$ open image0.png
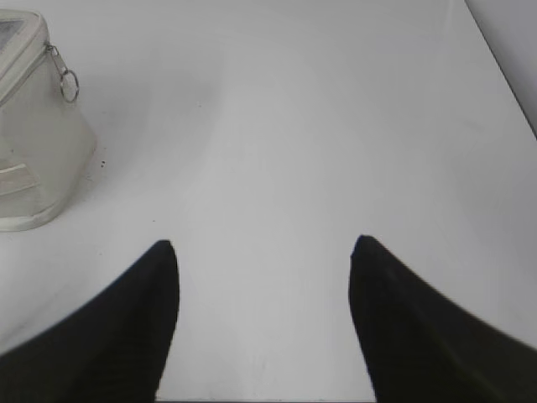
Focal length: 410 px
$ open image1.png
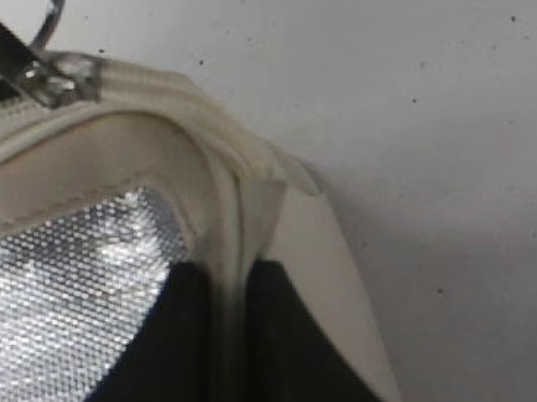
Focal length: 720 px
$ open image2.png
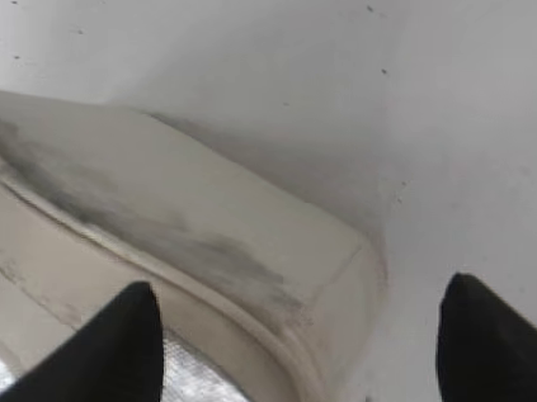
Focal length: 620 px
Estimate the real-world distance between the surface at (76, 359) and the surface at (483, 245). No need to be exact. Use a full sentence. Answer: The surface at (76, 359) and the surface at (483, 245) sit about 205 mm from each other.
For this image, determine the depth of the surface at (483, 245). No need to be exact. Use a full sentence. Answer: From the look of it, the surface at (483, 245) is 259 mm from the camera.
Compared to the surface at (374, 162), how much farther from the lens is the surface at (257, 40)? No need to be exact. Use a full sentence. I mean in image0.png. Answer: Depth-wise, the surface at (257, 40) exceeds the surface at (374, 162) by 118 mm.
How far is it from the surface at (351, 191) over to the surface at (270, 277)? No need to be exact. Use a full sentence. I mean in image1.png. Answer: Going straight from the surface at (351, 191) to the surface at (270, 277) covers 124 mm.
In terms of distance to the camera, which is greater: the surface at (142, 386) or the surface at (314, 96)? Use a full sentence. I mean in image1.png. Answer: Between the surface at (142, 386) and the surface at (314, 96), the one lying at greater depth is the surface at (314, 96).
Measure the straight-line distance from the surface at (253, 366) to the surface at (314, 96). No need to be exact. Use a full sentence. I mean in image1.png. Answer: distance from the surface at (253, 366) to the surface at (314, 96) is roughly 150 mm
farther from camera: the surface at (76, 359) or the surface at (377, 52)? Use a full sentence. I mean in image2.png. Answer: Between the surface at (76, 359) and the surface at (377, 52), the one lying at greater depth is the surface at (377, 52).
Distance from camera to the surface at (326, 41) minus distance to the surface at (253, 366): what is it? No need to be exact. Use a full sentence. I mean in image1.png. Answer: The depth offset of the surface at (326, 41) relative to the surface at (253, 366) is 137 mm.
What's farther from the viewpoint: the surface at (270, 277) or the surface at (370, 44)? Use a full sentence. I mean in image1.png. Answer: Looking at the surface at (270, 277) and the surface at (370, 44), the one further back is the surface at (370, 44).
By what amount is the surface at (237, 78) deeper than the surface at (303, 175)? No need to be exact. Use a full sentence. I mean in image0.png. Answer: From the viewpoint, the surface at (237, 78) is farther than the surface at (303, 175) by approximately 85 mm.
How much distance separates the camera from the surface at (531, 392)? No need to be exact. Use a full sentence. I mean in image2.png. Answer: Along the camera's viewing axis, the surface at (531, 392) is 78 mm out.
